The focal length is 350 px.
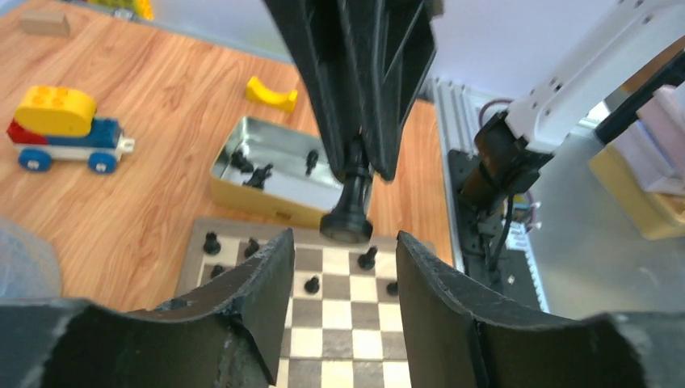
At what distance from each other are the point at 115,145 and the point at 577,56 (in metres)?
0.518

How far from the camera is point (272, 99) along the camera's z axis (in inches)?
21.63

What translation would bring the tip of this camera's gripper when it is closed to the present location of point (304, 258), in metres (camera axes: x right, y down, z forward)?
(-0.047, 0.050, 0.239)

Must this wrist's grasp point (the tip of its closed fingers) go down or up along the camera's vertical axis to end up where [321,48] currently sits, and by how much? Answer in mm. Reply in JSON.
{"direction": "up", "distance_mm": 74}

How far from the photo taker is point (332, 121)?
0.442ft

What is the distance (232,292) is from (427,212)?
1.473 feet

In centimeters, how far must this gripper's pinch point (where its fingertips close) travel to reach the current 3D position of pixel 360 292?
24.8

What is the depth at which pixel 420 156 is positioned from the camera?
0.577m

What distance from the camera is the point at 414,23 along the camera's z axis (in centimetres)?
14.7

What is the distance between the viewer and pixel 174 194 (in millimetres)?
420

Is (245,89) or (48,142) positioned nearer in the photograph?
(48,142)

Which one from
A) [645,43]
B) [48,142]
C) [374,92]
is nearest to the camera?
[374,92]

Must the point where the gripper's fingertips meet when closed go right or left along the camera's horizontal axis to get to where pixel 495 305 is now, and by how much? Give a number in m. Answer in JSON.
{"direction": "right", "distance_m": 0.033}

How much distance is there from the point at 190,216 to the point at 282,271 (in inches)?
12.77

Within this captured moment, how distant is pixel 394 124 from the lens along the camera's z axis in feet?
0.467

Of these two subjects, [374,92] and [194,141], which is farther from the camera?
[194,141]

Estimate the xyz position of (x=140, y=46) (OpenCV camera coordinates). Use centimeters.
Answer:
(-33.7, -24.4, 55.8)

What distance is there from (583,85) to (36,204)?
1.930ft

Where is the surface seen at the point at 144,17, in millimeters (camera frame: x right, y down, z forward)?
(-379, -334, 642)

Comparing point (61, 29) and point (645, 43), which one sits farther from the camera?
point (61, 29)

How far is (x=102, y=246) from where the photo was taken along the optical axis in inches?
14.28

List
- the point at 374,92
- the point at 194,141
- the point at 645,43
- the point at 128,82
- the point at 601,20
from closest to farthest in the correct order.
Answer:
the point at 374,92 < the point at 645,43 < the point at 601,20 < the point at 194,141 < the point at 128,82

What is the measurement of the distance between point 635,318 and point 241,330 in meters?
0.071

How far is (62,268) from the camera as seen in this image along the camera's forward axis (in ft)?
1.117

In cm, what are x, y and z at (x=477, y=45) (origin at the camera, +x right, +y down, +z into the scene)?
(25.0, -29.4, 67.3)

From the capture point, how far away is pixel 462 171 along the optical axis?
0.570 metres

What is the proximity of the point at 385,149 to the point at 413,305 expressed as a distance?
0.187 feet
